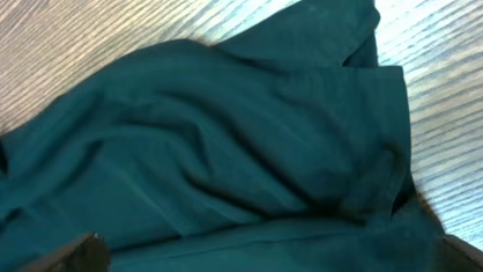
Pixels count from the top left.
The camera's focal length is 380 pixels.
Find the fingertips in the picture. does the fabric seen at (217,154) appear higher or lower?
Higher.
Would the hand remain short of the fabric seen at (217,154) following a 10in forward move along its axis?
Nope.
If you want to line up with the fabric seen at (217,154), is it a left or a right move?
Left.
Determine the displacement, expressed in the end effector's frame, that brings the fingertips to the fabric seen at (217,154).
Left 1.6in, down 3.3in, forward 7.5in.
